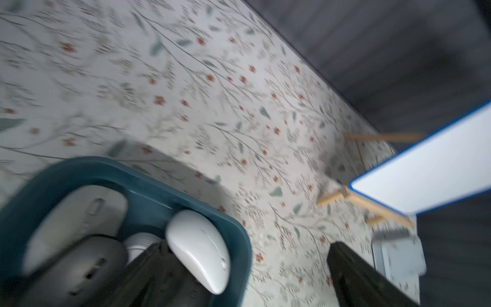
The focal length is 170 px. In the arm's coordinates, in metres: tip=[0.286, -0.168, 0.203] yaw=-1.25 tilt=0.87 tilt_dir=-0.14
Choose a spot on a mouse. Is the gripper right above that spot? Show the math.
Mouse: pixel (197, 244)
Spot straight below the gripper: (192, 226)
Gap right in the picture ≈ 0.006 m
Gap up in the picture ≈ -0.020 m
Picture right, in the arm's axes = (cos(yaw), sin(yaw)) = (cos(-1.25), sin(-1.25)) = (0.315, -0.949)
Picture up, in the arm's axes = (-sin(yaw), cos(yaw)) = (0.949, 0.315)
Move = gap right · picture right + gap up · picture up = 0.006 · (0.315, -0.949) + (-0.020) · (0.949, 0.315) = (-0.017, -0.012) m
New position = tip + move = (0.286, -0.168) + (-0.017, -0.012) = (0.269, -0.180) m
Length of the move = √((-0.017)² + (-0.012)²) = 0.021 m
Lined up (within 0.02 m)? 0.021 ≥ 0.02, so no
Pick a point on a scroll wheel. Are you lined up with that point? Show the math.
Scroll wheel: pixel (98, 203)
Spot straight below the gripper: (192, 226)
Gap right in the picture ≈ -0.103 m
Gap up in the picture ≈ 0.026 m
Picture right, in the arm's axes = (cos(yaw), sin(yaw)) = (cos(-1.25), sin(-1.25)) = (0.315, -0.949)
Picture up, in the arm's axes = (-sin(yaw), cos(yaw)) = (0.949, 0.315)
Move = gap right · picture right + gap up · picture up = -0.103 · (0.315, -0.949) + 0.026 · (0.949, 0.315) = (-0.008, 0.106) m
New position = tip + move = (0.286, -0.168) + (-0.008, 0.106) = (0.278, -0.062) m
Length of the move = √((-0.008)² + 0.106²) = 0.106 m
Lined up (within 0.02 m)? 0.106 ≥ 0.02, so no
